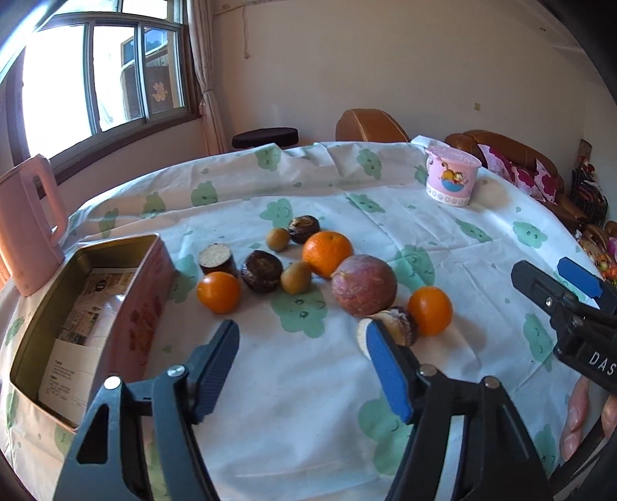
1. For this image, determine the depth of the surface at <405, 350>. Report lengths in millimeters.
~86 mm
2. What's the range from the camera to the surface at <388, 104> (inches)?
~73.7 in
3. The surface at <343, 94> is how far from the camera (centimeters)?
~186.9 cm
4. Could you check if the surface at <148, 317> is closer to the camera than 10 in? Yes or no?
Yes
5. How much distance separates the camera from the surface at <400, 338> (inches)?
~5.3 in
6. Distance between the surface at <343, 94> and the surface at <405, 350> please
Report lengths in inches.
~98.5 in
